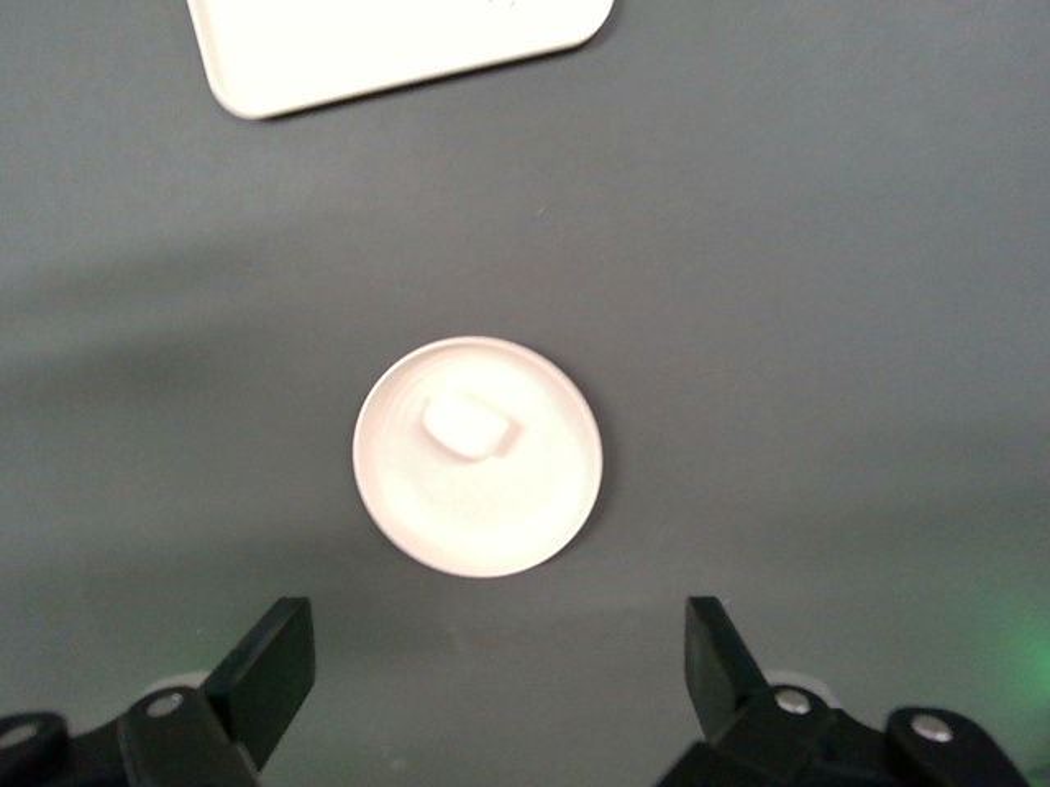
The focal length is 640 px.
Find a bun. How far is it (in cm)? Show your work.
Pixel: (470, 427)
Endpoints: (425, 402), (500, 447)
Apparent size = sqrt((500 - 425)**2 + (447 - 402)**2) = 87 px
Physical size ~ 6.7 cm
Depth = focal length * physical size / apparent size = 640 * 6.7 / 87 = 49.3 cm
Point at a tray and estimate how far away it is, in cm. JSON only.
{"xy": [376, 50], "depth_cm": 46.4}
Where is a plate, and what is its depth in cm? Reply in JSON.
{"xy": [394, 492], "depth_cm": 52.4}
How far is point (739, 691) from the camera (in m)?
0.113
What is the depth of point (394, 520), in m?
0.524
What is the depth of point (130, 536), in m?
0.566
